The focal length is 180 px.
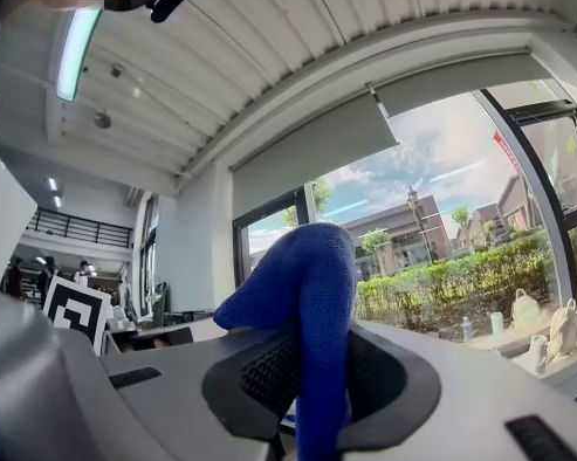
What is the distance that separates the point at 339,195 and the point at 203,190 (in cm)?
166.9

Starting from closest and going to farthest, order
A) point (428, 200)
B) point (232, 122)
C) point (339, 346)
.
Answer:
point (339, 346), point (428, 200), point (232, 122)

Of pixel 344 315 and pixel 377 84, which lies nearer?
pixel 344 315

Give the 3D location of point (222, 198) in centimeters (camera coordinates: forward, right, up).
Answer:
(199.0, -74.9, 36.0)

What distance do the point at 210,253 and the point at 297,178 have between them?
3.704 ft

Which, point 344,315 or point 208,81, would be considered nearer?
point 344,315

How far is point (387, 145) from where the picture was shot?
1010 millimetres

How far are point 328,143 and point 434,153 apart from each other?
2.689 feet

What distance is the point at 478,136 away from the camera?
2.272ft

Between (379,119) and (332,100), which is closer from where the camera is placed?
(379,119)

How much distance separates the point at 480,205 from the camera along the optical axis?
69.4cm

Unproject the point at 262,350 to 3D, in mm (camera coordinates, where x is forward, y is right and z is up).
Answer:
(72, -13, -54)

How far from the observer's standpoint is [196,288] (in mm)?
1871

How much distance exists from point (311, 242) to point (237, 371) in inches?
2.76

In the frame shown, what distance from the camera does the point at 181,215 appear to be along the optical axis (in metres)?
2.412

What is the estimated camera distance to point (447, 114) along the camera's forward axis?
820 millimetres

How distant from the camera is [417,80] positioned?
35.89 inches

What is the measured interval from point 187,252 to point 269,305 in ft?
7.781

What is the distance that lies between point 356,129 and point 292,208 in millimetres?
862

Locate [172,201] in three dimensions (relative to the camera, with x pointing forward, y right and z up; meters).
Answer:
(2.808, -1.967, 0.471)

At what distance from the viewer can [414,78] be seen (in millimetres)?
926

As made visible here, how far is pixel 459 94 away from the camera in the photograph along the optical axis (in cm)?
70.1

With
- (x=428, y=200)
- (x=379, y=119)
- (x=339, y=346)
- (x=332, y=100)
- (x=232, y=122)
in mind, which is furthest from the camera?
(x=232, y=122)
